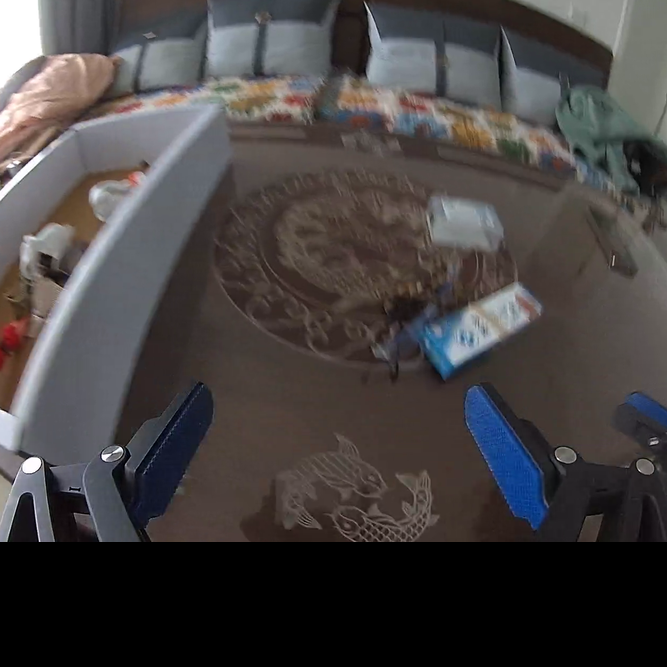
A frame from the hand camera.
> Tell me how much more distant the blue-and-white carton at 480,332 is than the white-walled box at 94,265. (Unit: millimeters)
About 74 mm.
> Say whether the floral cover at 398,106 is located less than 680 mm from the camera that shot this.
No
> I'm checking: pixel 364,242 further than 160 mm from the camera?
Yes
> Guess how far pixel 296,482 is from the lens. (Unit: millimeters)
Estimated at 197 mm.
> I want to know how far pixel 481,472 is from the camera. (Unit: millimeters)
About 203 mm.
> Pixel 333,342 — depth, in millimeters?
282 mm, roughly.
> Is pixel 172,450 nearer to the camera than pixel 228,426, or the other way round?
That would be pixel 172,450.
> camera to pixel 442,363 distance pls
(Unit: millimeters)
Maybe 252 mm.
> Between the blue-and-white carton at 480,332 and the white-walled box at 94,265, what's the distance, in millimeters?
About 316 mm.
